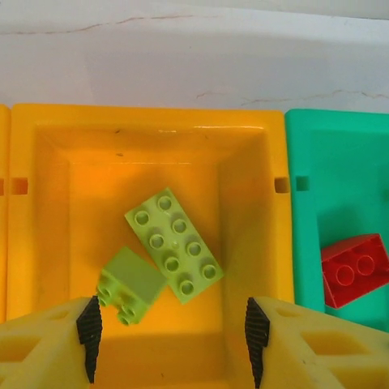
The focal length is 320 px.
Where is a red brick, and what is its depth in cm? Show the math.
Pixel: (357, 269)
Edge pixels: (341, 241), (363, 295)
Size in the image = √((363 − 341)² + (295 − 241)²) = 58 px
Real size ≈ 3.6 cm
Depth = focal length × real size ÷ size in the image = 320 × 3.6 ÷ 58 = 19.9 cm
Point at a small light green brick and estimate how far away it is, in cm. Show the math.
Pixel: (128, 284)
Edge pixels: (102, 267), (151, 305)
Size in the image = √((151 − 102)² + (305 − 267)²) = 62 px
Real size ≈ 3.3 cm
Depth = focal length × real size ÷ size in the image = 320 × 3.3 ÷ 62 = 17.0 cm
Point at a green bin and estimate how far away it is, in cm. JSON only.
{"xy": [362, 154], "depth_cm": 18.7}
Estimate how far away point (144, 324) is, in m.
0.20
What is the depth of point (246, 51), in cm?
23.1
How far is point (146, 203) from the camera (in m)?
0.19
